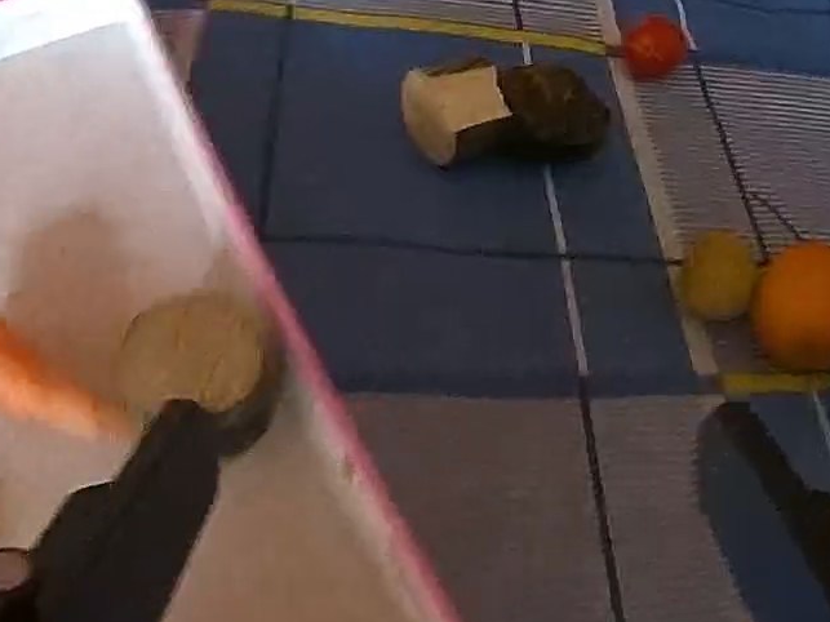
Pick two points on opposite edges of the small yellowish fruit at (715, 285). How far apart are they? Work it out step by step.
Physical size ≈ 3.0 cm
Edges: (705, 323), (731, 233)
Size in the image = sqrt((731 - 705)^2 + (323 - 233)^2) = 94 px
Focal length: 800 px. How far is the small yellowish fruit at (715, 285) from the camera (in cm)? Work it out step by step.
Distance from the camera = focal length * physical size / size in the image = 800 * 3.0 / 94 = 25.5 cm
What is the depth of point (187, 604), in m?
0.161
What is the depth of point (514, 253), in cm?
25.0
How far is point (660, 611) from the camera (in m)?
0.178
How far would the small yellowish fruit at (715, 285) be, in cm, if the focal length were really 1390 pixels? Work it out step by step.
Distance from the camera = focal length * physical size / size in the image = 1390 * 3.0 / 94 = 44.4 cm
